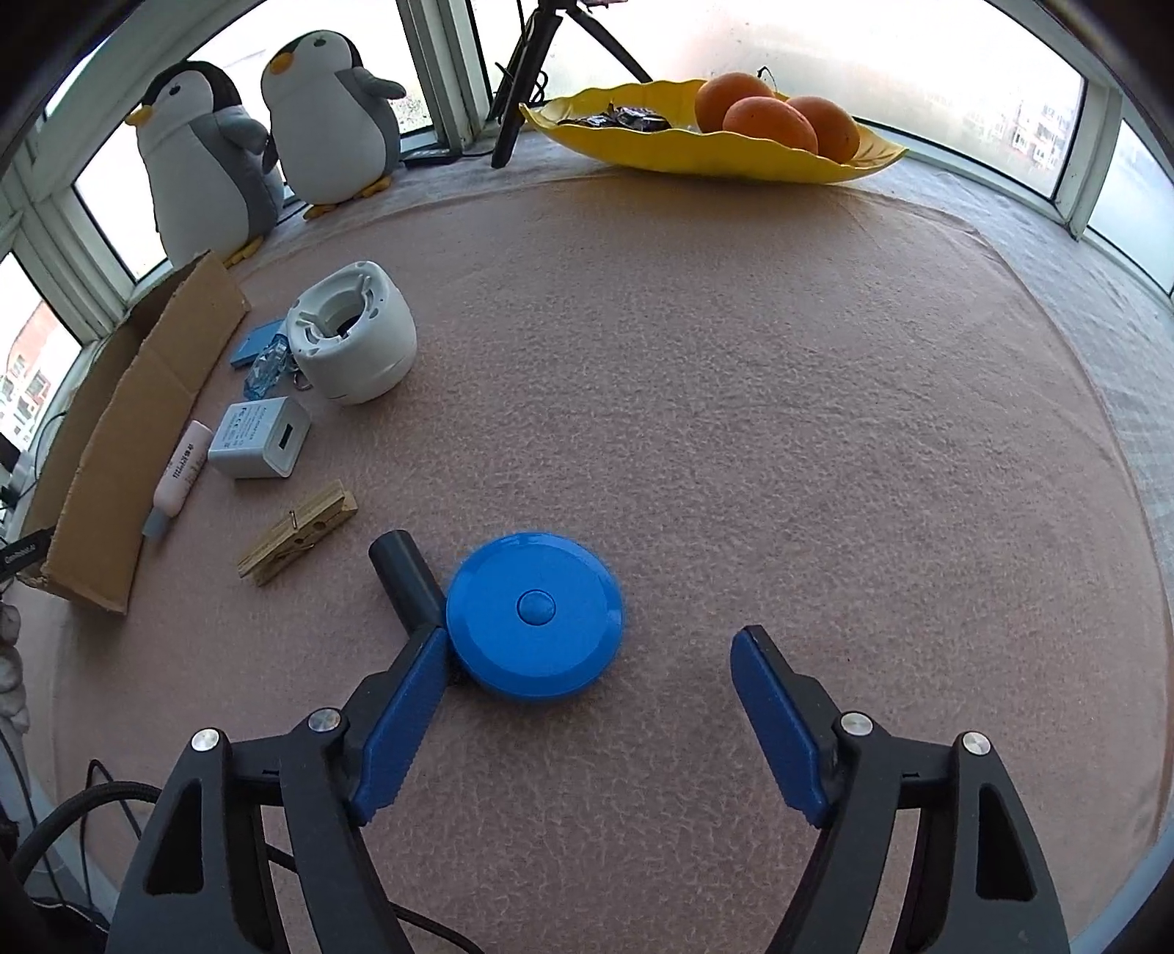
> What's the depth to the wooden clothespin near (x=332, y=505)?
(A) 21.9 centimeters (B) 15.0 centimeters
B
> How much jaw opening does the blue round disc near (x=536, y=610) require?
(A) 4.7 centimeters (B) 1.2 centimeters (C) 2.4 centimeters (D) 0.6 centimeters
A
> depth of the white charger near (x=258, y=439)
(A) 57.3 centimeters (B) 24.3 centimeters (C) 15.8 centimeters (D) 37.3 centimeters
C
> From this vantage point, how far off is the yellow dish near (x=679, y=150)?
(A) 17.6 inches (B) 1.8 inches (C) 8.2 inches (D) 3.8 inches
C
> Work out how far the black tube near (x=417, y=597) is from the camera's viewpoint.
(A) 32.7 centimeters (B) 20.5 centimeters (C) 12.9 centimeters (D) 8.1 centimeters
C
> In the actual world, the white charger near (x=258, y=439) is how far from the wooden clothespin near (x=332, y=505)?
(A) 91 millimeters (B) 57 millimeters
B
